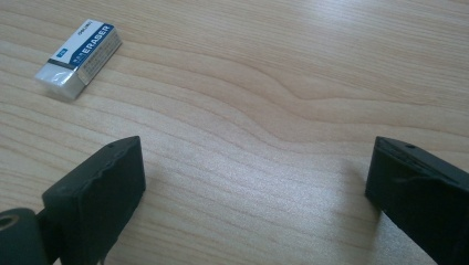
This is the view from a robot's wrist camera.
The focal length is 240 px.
how big is the small white eraser lengthwise
Roughly is fine. Reply in plain English.
About 0.04 meters.
